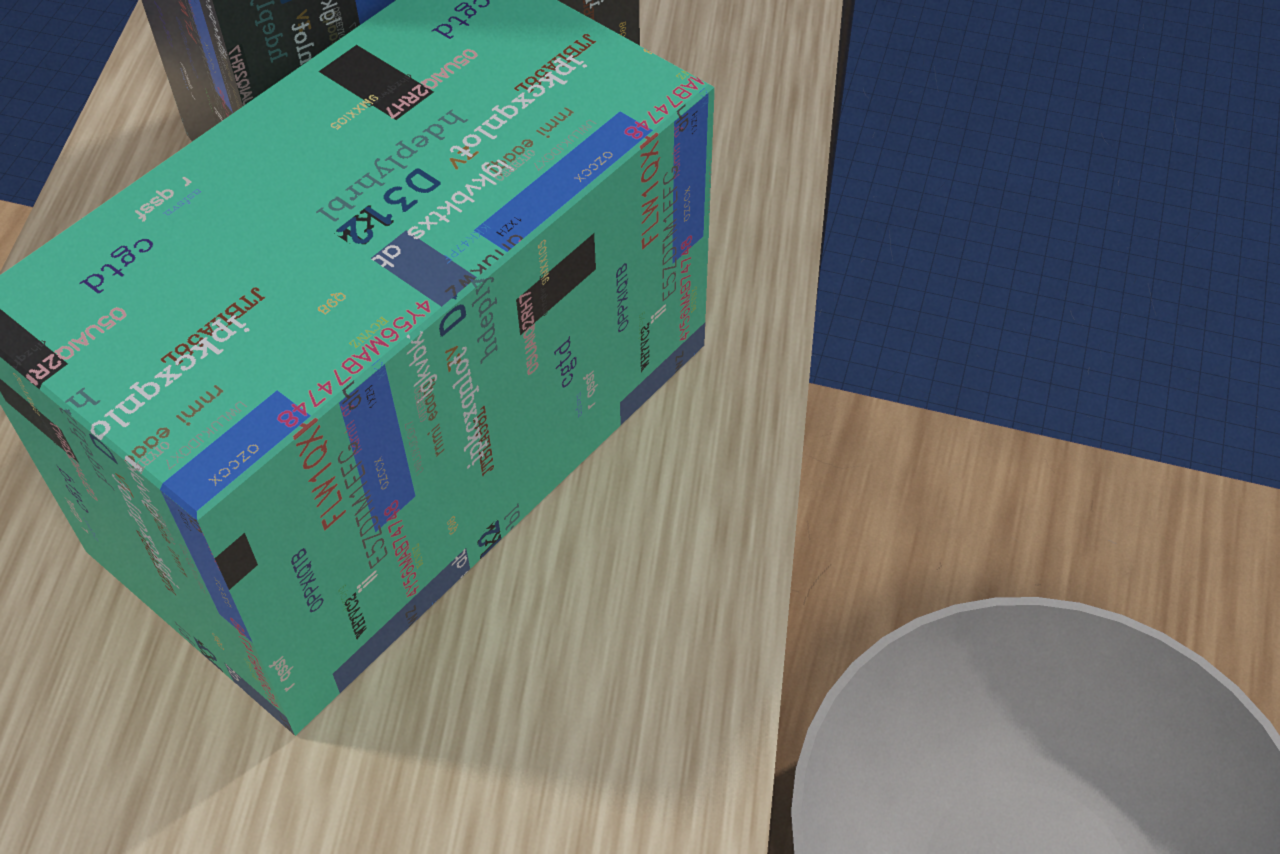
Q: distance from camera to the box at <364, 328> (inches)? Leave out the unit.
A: 9.5
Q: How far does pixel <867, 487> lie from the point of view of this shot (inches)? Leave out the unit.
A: 23.2
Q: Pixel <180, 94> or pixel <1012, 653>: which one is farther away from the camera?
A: pixel <1012, 653>
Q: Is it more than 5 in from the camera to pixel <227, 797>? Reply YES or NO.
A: YES
